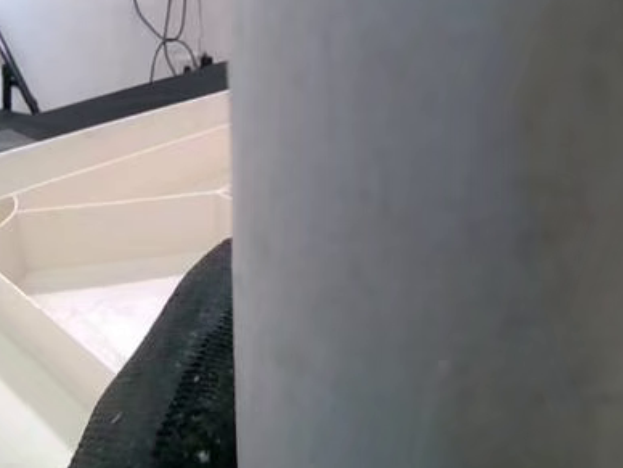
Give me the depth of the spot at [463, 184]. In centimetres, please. ~5.0 centimetres.
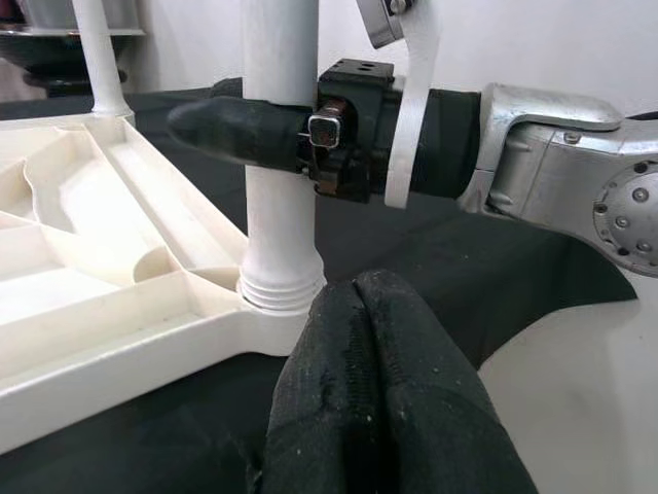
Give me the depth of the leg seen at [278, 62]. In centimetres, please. ~16.8 centimetres.
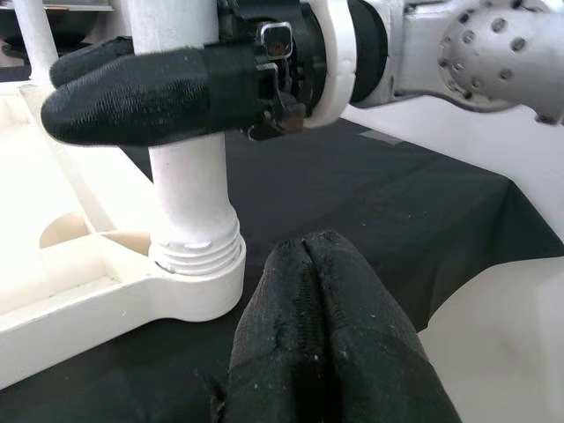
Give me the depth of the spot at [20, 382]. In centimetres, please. ~17.7 centimetres.
